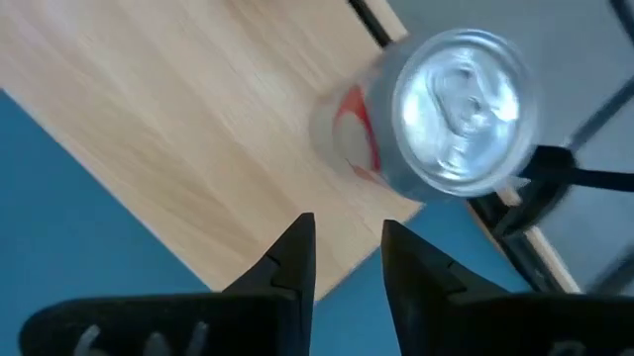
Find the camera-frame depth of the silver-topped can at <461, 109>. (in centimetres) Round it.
11 centimetres

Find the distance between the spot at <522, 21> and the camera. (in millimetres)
1011 millimetres

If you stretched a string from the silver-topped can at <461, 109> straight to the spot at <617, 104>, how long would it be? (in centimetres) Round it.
143 centimetres

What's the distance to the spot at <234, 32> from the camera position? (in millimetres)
199 millimetres

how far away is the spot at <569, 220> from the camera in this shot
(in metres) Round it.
1.10 metres

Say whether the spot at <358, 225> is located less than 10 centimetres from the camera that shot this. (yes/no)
no

